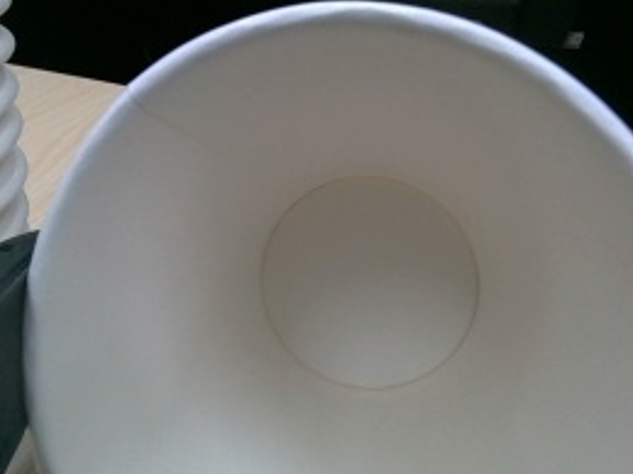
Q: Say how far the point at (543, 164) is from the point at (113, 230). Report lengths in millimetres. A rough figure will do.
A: ~59 mm
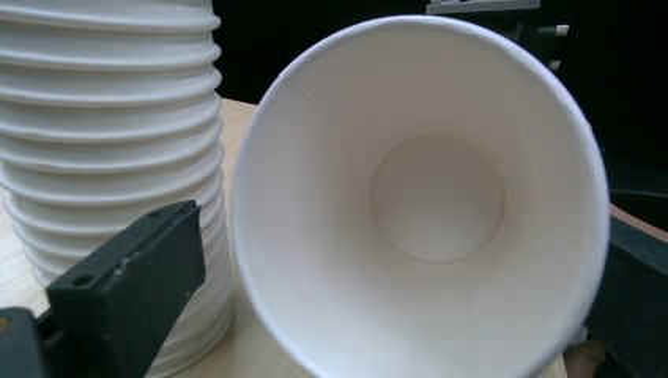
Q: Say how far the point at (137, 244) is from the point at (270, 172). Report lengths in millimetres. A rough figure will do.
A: ~39 mm
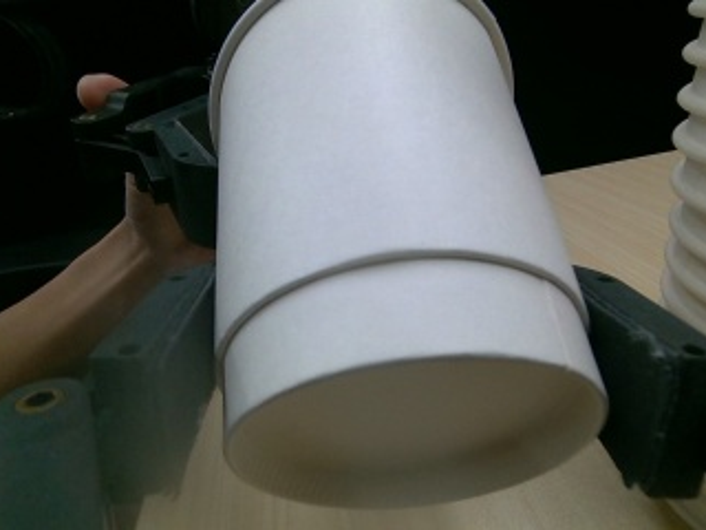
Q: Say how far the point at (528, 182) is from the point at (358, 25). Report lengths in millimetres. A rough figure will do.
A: ~38 mm
